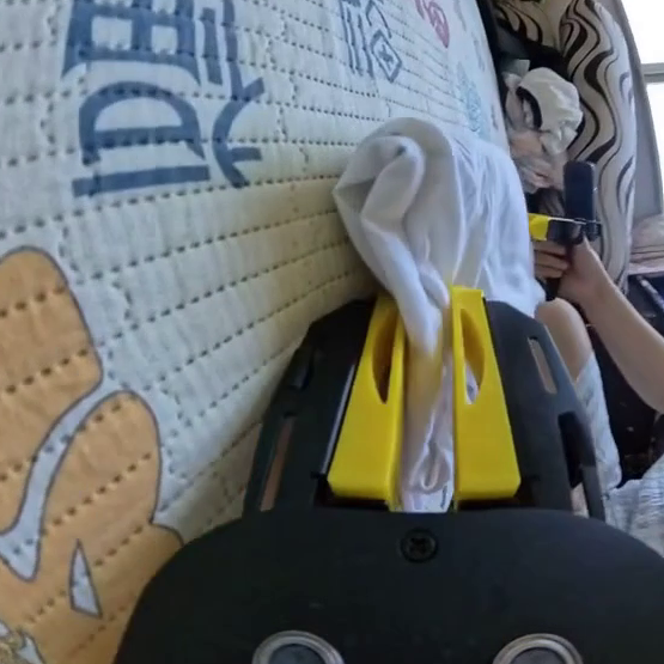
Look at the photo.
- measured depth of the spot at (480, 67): 32.7 cm.
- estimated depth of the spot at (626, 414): 60.4 cm.
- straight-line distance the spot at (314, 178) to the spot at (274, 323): 4.9 cm.
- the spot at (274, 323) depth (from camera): 9.3 cm.
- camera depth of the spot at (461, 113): 22.7 cm.
